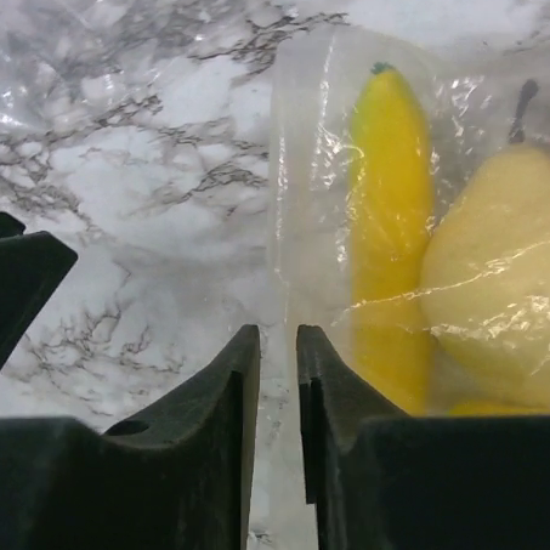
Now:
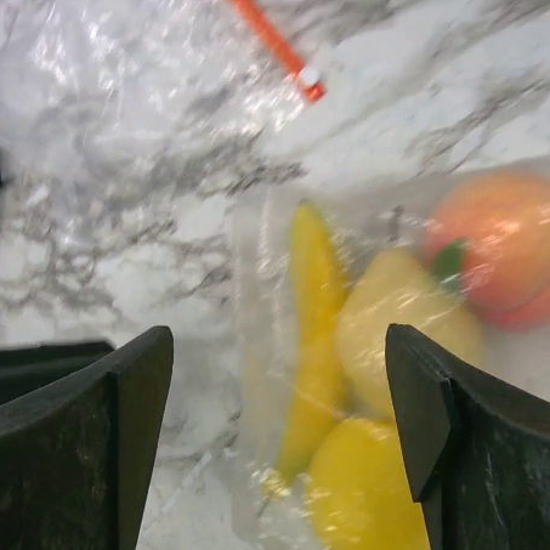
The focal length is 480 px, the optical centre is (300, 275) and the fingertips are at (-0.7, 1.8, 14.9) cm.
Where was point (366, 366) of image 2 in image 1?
[486, 338]
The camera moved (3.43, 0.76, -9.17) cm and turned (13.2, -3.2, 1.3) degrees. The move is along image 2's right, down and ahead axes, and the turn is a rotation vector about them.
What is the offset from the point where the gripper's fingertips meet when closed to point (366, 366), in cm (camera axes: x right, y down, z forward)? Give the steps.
Same point in image 1: (486, 338)
Lens distortion: small
Without the rotation = (486, 338) rotated by (-13.2, 3.2, -1.3) degrees = (533, 454)
Disparity in x = 533 - 366 = 167 px
Pixels from centre = 533 - 300 = 233 px
Depth = (focal length * move right - pixels from centre * move ahead) / disparity = (480 * 3.43 - 233 * (-9.17)) / 167 = (1646.4 - (-2136.61)) / 167 = 3783.01 / 167 = 22.7 cm
Right of the camera = (x - centre x) * depth / focal length = (366 - 300) * 22.7 / 480 = 3.1 cm
Down from the camera = (y - centre y) * depth / focal length = (366 - 275) * 22.7 / 480 = 4.3 cm
Offset = (right, down, depth) - fingertips = (3.1, 4.3, 22.7) - (-0.7, 1.8, 14.9) = (3.8, 2.5, 7.8) cm
Between the fingers? no
